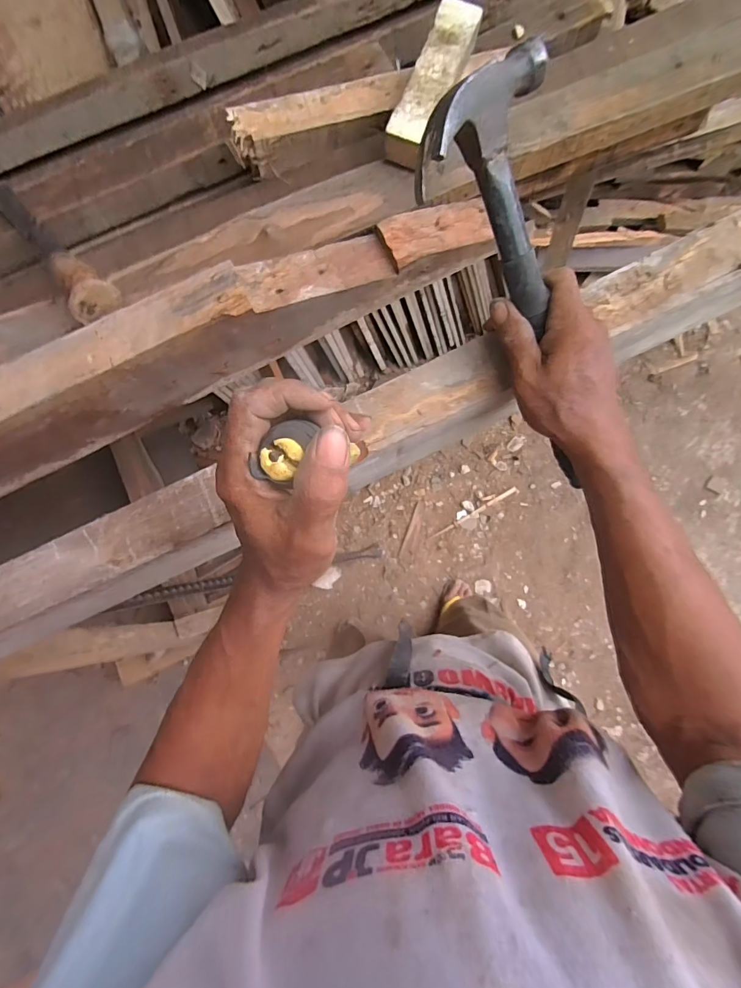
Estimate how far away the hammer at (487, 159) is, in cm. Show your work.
Opposite edges: (535, 39), (537, 341)
True size across the line of sight ≈ 23.2 cm
Size in pixels = √((537 − 535)² + (341 − 39)²) = 302 px
Focal length ≈ 420 px
Distance from the camera = focal length × true size ÷ size in pixels = 420 × 23.2 ÷ 302 = 32.3 cm
